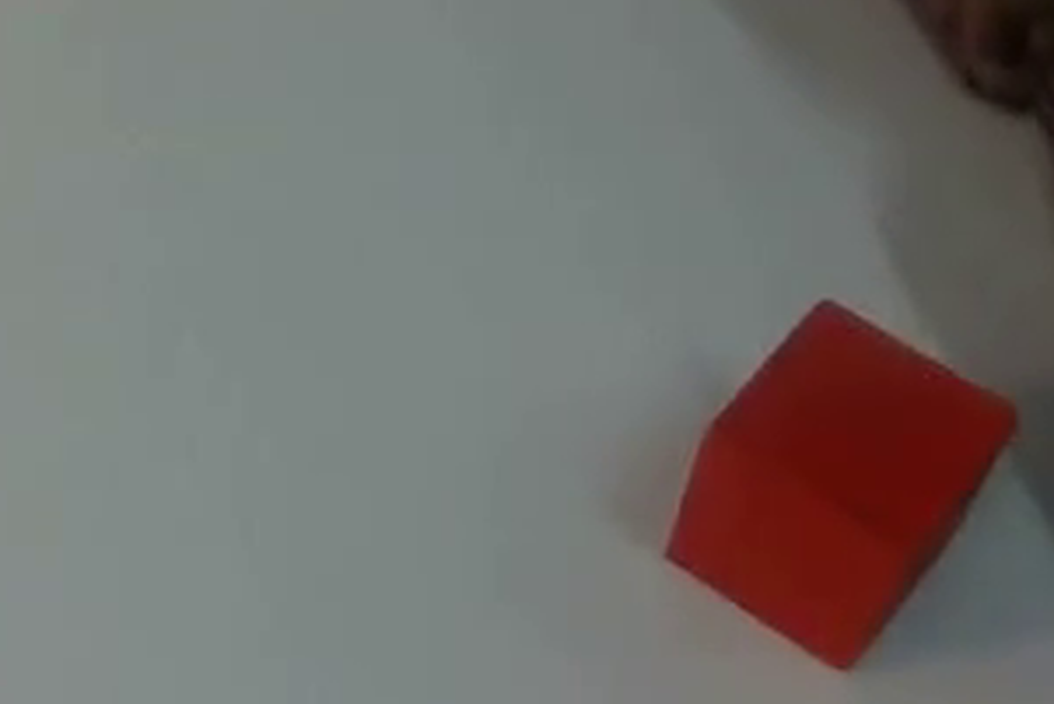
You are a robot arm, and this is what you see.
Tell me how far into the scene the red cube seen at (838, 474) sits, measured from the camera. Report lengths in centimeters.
44.0 centimeters
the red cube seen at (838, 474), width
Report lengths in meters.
0.052 meters
